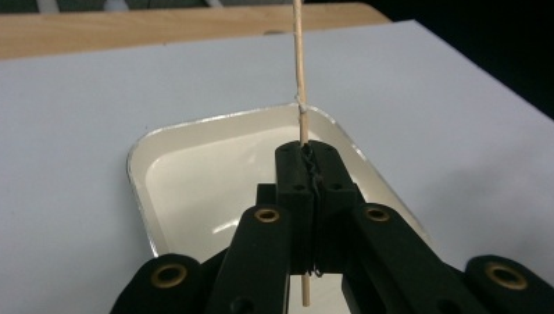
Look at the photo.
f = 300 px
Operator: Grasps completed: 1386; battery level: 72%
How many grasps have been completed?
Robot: 1386 grasps
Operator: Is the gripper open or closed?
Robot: The gripper is closed, with its jaws pinched together.
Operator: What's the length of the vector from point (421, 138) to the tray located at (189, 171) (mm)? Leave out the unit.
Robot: 217
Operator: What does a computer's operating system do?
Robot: It manages the computer's hardware and lets other programs run on it.
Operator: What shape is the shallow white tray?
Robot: It is roughly rectangular with rounded corners.
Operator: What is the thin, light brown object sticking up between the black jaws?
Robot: A wooden stick
